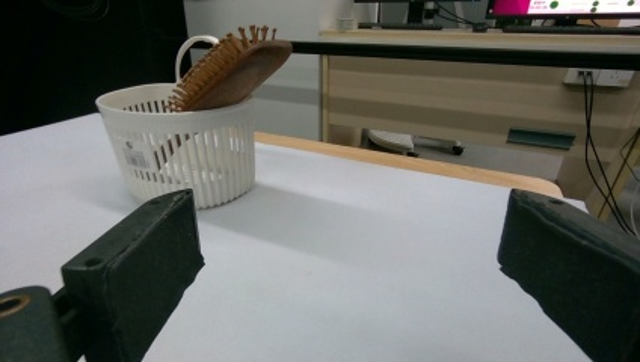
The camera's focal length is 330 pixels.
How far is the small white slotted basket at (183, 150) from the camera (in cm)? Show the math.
True span ~ 13.2 cm
Edge pixels: (112, 146), (252, 146)
Span in pixels = 252 - 112 = 140 px
Depth = focal length * true span / span in pixels = 330 * 13.2 / 140 = 31.1 cm
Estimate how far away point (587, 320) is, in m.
0.067
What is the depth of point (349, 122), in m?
1.552
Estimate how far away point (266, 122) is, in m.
1.688
